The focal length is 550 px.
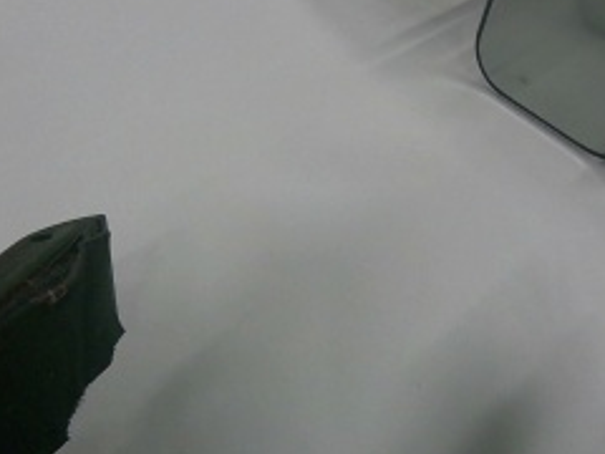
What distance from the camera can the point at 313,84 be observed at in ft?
0.548

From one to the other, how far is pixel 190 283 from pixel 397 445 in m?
0.056

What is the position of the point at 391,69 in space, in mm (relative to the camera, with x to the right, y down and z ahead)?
(29, -50, 174)

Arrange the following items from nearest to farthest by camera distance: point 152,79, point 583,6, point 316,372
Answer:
point 316,372
point 583,6
point 152,79

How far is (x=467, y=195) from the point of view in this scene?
145mm

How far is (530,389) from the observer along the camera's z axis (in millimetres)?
114

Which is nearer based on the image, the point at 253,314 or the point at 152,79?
the point at 253,314

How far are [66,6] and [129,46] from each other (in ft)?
0.103

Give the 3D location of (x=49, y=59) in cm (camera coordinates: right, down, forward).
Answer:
(-7.6, -5.1, 16.7)

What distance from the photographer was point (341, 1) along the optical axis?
0.640 feet

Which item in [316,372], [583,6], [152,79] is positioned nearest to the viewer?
[316,372]

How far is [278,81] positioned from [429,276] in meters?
0.077

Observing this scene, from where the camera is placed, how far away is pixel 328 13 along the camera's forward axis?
7.47 inches

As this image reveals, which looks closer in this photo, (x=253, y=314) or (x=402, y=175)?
(x=253, y=314)

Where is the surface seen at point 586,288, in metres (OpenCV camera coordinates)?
(0.068, 0.015, 0.129)

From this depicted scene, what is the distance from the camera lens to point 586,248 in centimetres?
13.6

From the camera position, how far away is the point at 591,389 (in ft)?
0.376

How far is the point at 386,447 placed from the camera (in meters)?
0.106

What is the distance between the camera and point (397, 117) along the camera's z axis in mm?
161

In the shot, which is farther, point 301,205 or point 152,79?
point 152,79

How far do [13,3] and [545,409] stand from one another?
7.72 inches

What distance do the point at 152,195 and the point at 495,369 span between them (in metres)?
0.091

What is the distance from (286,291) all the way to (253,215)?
2.3 cm
